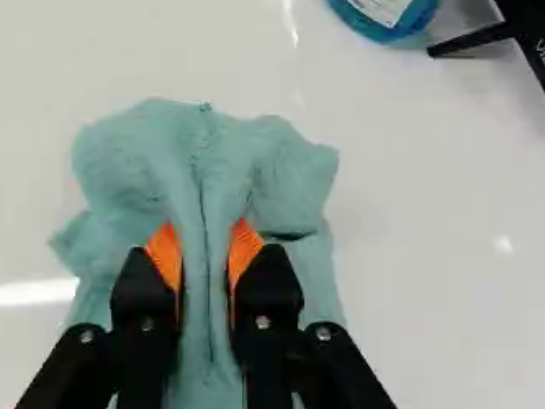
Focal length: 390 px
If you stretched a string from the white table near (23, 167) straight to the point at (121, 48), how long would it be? Approximately 13.2 cm.
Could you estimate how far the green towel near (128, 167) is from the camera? Approximately 15.1 cm.
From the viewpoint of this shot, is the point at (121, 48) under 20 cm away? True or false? False.
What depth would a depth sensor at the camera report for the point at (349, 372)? Approximately 12.1 cm.
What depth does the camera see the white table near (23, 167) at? Approximately 26.2 cm.
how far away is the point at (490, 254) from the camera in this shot Approximately 30.6 cm.
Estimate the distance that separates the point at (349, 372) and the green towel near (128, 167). Approximately 10.5 cm.
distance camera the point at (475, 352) Approximately 27.8 cm.
